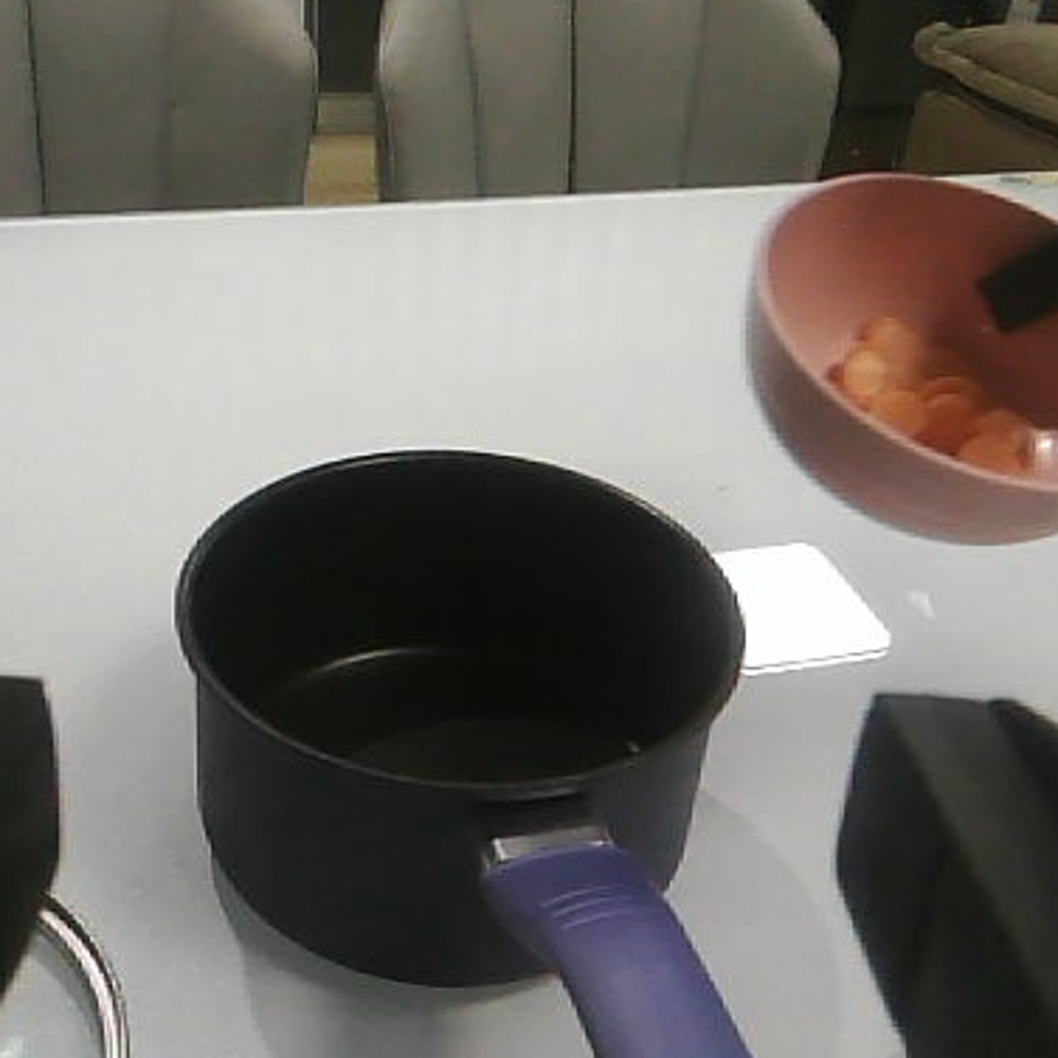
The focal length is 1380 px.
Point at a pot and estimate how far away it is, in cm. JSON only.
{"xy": [462, 659], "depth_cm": 51.3}
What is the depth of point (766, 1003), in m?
0.402
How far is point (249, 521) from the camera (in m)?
0.452
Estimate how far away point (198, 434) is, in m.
0.664
